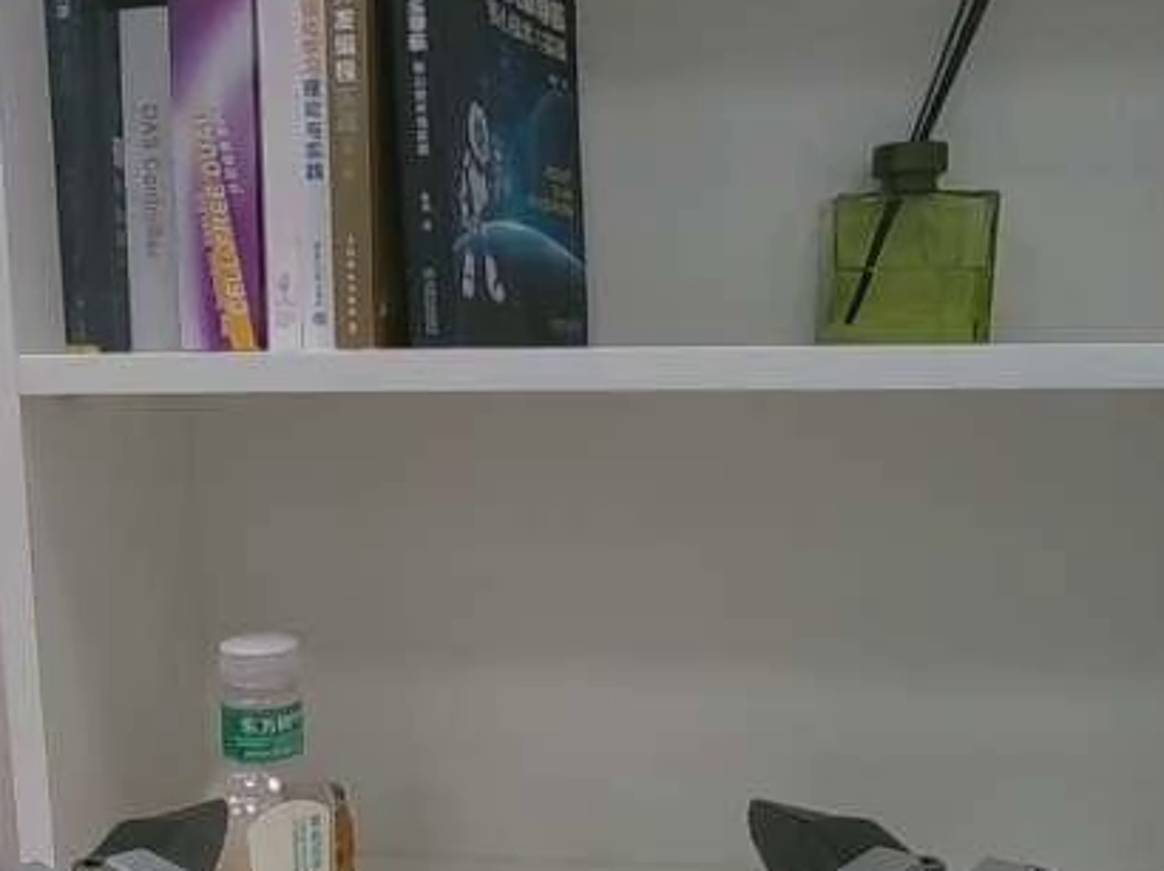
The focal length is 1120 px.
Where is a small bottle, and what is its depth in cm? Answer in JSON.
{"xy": [912, 239], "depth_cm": 63.8}
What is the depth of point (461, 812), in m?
0.77
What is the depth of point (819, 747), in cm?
73.6
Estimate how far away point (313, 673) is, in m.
0.64
